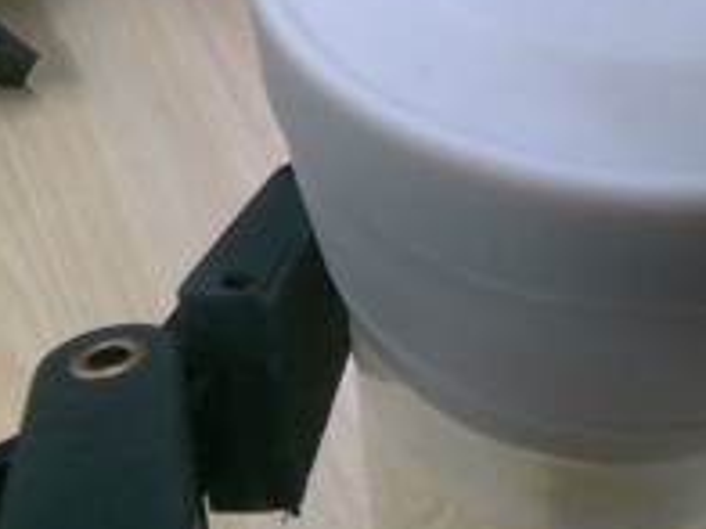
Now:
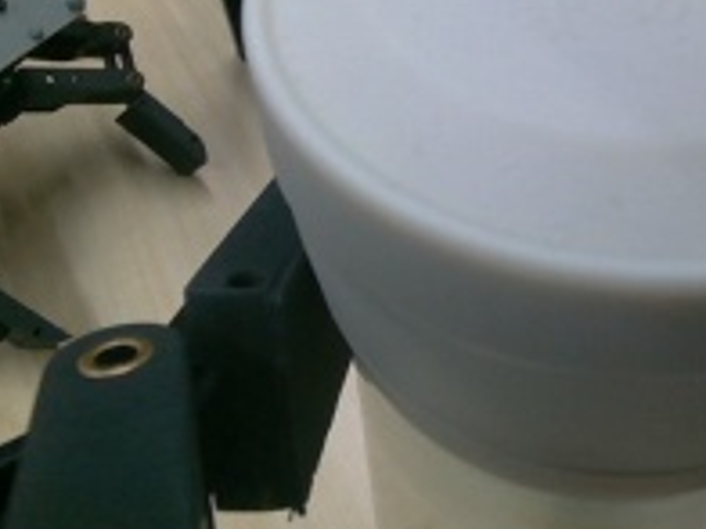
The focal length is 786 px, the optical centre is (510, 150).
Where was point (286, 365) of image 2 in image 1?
on the gripper
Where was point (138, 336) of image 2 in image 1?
on the gripper
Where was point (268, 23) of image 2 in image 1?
moved
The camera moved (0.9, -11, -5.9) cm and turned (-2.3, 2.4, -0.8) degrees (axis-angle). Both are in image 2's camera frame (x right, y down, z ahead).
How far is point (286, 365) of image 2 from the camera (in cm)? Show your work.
Match in image 1: it moves with the camera, so can't triangulate
Depth by eye ≈ 7.0 cm
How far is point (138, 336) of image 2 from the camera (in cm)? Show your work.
Match in image 1: it moves with the camera, so can't triangulate
Depth by eye ≈ 6.7 cm
